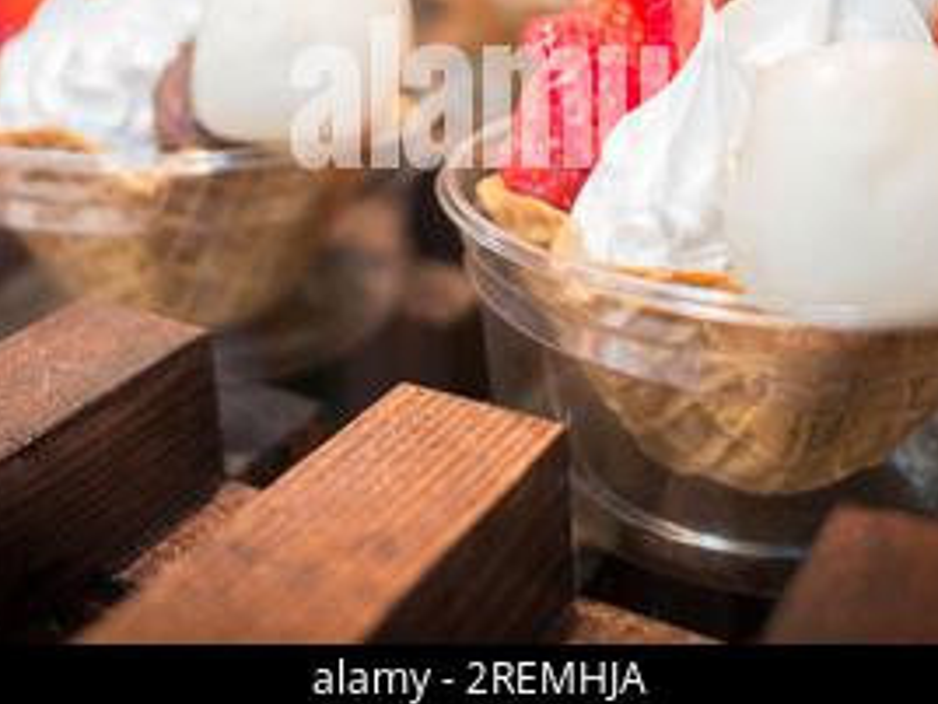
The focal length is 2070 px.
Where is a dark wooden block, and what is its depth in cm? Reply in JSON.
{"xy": [383, 537], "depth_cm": 24.7}
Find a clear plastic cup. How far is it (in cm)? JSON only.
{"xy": [789, 390], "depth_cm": 27.2}
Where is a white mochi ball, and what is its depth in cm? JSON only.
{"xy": [880, 180], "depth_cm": 25.6}
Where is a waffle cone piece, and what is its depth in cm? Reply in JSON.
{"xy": [768, 366], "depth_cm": 27.0}
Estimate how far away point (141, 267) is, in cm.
35.7
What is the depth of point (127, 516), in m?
0.282
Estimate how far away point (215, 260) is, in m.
0.360
